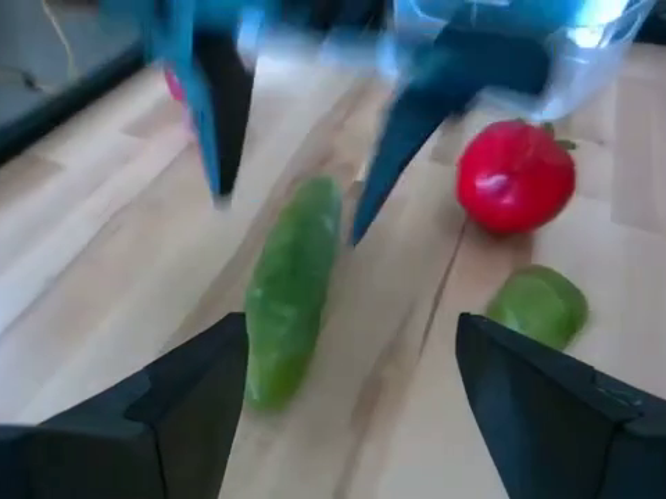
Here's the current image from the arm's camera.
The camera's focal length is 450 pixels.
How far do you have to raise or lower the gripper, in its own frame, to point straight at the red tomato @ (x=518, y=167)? 15mm up.
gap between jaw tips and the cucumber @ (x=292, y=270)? 125mm.
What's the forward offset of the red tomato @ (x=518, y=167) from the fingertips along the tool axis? 161mm.
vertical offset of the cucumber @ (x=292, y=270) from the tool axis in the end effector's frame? 32mm down.
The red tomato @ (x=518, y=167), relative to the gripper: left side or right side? Right.
